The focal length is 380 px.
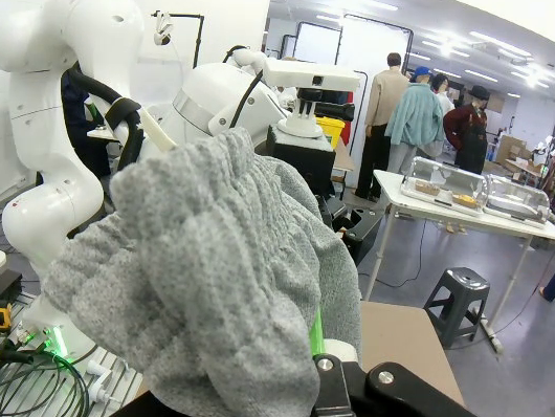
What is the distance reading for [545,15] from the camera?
3084mm

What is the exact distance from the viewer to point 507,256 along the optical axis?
3462mm

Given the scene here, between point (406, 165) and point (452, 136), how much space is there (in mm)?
586

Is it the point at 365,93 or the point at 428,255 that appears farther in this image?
the point at 365,93

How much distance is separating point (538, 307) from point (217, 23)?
4066 millimetres

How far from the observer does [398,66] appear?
3.978 m

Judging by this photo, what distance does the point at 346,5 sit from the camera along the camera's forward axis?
495.6 cm

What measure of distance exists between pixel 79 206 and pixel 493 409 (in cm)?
206.6

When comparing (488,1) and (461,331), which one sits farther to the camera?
(488,1)

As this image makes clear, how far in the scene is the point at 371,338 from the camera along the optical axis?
76.7 cm

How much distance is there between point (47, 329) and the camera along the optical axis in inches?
27.71

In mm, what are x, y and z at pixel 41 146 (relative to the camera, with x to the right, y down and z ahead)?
(-438, -116, 602)

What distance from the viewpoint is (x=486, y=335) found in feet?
7.159

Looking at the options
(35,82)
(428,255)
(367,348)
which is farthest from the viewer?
(428,255)

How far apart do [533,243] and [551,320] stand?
6.195 ft

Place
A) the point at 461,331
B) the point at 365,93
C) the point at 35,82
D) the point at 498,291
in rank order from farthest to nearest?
the point at 365,93 → the point at 498,291 → the point at 461,331 → the point at 35,82

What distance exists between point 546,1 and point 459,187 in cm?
322.3

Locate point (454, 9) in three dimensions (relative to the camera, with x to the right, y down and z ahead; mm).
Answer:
(2019, -2307, 3625)

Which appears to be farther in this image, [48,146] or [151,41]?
[151,41]

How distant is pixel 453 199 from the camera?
1.832 m

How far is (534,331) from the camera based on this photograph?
2240mm

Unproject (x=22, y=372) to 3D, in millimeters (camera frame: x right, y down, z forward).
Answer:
(-552, 346, 629)

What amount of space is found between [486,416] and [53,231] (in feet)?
6.636
